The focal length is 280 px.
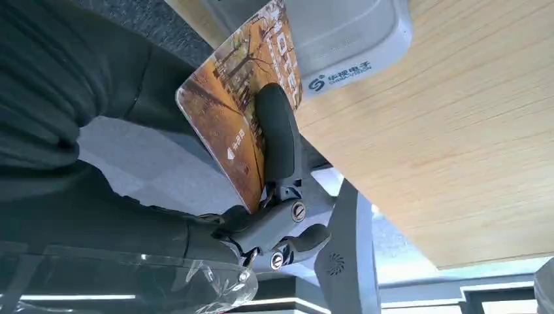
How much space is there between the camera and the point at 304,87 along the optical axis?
17.1 centimetres

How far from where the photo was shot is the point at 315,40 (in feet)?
0.48

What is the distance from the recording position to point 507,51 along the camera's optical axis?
169 millimetres

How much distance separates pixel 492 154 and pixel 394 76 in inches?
5.13

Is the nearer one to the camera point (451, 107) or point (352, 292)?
point (451, 107)

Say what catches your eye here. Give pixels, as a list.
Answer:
- orange picture card (228, 124)

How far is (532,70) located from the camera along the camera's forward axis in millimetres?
178

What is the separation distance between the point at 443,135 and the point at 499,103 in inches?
1.71

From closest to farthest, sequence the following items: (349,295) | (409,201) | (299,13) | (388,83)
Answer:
1. (299,13)
2. (388,83)
3. (409,201)
4. (349,295)

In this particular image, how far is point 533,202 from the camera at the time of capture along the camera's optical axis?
0.972 ft

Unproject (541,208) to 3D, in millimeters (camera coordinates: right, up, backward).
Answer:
(287, -53, -304)

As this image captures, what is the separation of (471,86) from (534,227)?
26.8cm

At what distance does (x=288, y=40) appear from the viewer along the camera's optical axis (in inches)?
5.60

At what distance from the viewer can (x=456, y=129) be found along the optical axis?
0.735ft

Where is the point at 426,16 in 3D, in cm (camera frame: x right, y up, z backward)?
(8.4, 8.0, -15.7)

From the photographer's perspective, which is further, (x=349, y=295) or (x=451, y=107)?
(x=349, y=295)

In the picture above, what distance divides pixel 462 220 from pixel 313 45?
1.028 ft

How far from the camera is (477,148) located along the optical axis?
23.8 cm
